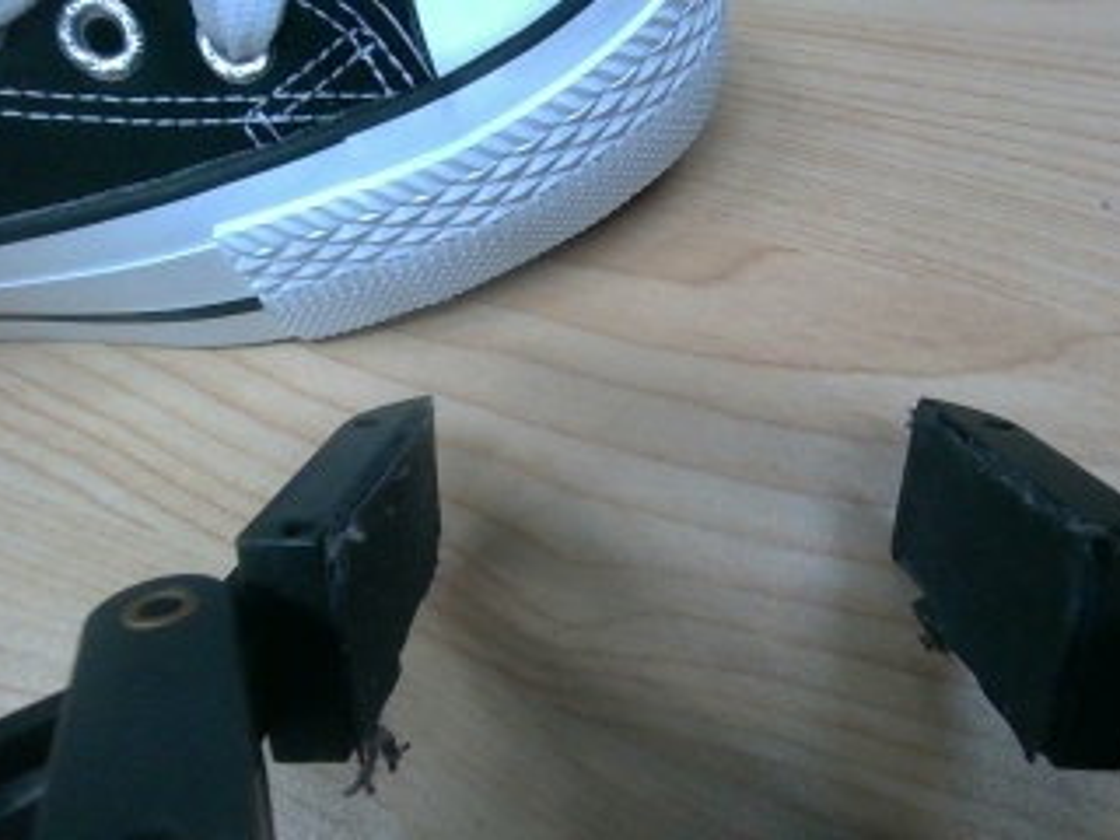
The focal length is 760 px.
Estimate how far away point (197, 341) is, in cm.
13.0
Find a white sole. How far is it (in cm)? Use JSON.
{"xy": [341, 239], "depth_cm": 11.0}
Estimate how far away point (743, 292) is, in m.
0.13
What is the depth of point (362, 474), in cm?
7.6
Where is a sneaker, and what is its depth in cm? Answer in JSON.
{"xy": [225, 169], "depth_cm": 10.5}
